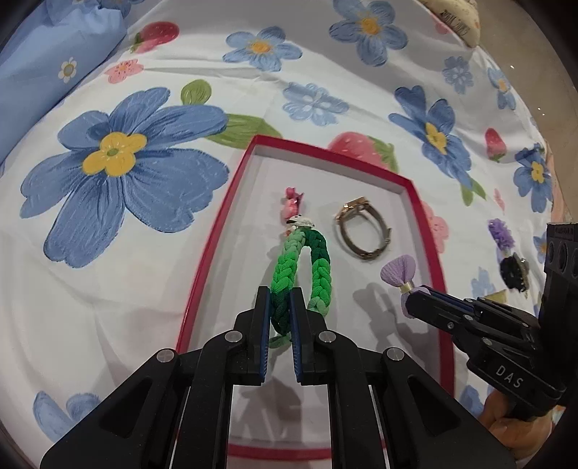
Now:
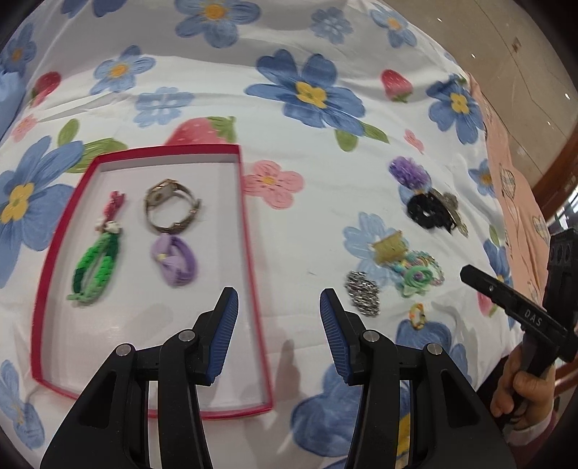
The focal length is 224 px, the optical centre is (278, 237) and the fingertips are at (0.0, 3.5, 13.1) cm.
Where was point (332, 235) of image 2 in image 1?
[466, 284]
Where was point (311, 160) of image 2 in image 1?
[448, 208]
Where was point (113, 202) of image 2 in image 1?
[296, 202]
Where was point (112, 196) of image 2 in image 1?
[289, 193]
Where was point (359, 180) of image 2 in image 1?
[476, 236]
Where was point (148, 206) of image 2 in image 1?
[339, 220]
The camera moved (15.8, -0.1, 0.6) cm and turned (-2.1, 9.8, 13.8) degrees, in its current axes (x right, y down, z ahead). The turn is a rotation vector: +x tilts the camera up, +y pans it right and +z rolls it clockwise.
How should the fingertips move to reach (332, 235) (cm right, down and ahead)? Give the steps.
Match in image 1: (466, 284)
Lens distortion: too large to triangulate
Estimated depth ~ 25.3 cm
Right of the camera = (x - centre x) * depth / focal length = (332 - 278) * 25.3 / 224 = 6.1 cm
Down from the camera = (y - centre y) * depth / focal length = (235 - 237) * 25.3 / 224 = -0.2 cm
Offset = (right, down, depth) - fingertips = (6.1, -0.2, 25.3) - (0.0, 3.5, 13.1) = (6.1, -3.7, 12.2) cm
Between the fingers? no
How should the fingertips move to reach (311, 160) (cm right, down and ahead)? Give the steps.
Match in image 1: (448, 208)
Lens distortion: too large to triangulate
Estimated depth ~ 31.5 cm
Right of the camera ~ 4.8 cm
Down from the camera ~ -11.5 cm
Offset = (right, down, depth) - fingertips = (4.8, -11.5, 31.5) - (0.0, 3.5, 13.1) = (4.8, -15.0, 18.4) cm
Between the fingers? no
